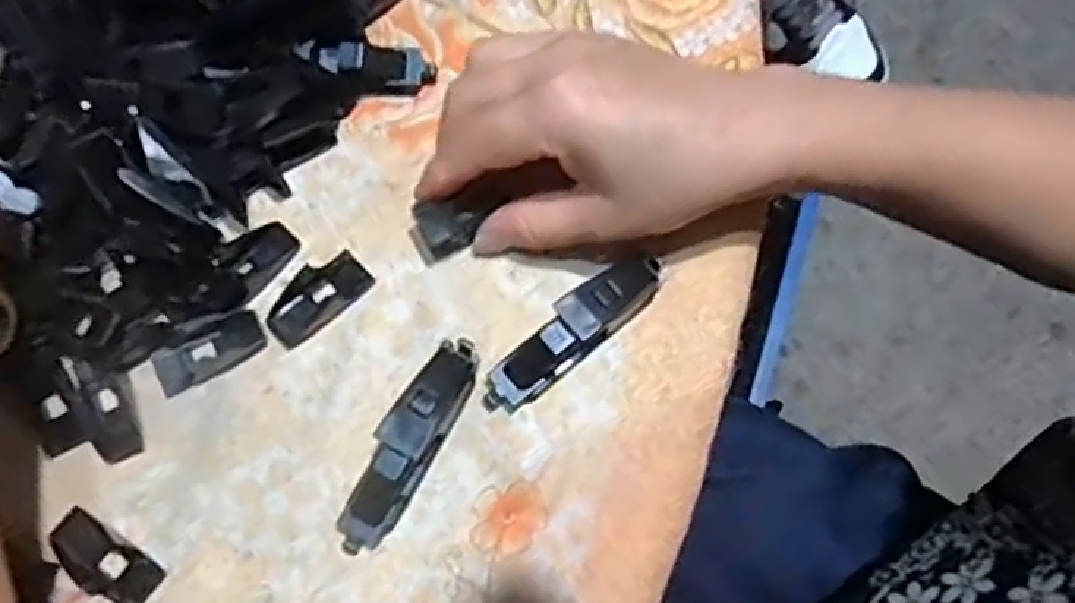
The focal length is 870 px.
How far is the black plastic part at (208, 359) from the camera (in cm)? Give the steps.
Endpoints: (158, 379), (262, 328)
Physical size ~ 4.4 cm
Apparent size = sqrt((262 - 158)**2 + (379 - 328)**2) = 116 px
Depth = focal length * physical size / apparent size = 870 * 4.4 / 116 = 33.0 cm
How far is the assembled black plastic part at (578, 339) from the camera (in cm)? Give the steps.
Endpoints: (484, 402), (655, 257)
Physical size ~ 8.3 cm
Apparent size = sqrt((655 - 484)**2 + (402 - 257)**2) = 224 px
Depth = focal length * physical size / apparent size = 870 * 8.3 / 224 = 32.2 cm
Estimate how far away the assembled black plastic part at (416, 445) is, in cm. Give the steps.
Endpoints: (465, 339), (343, 550)
Physical size ~ 8.7 cm
Apparent size = sqrt((465 - 343)**2 + (550 - 339)**2) = 244 px
Depth = focal length * physical size / apparent size = 870 * 8.7 / 244 = 31.0 cm
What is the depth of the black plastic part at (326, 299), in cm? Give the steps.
Endpoints: (271, 331), (358, 261)
Physical size ~ 4.3 cm
Apparent size = sqrt((358 - 271)**2 + (331 - 261)**2) = 112 px
Depth = focal length * physical size / apparent size = 870 * 4.3 / 112 = 33.4 cm
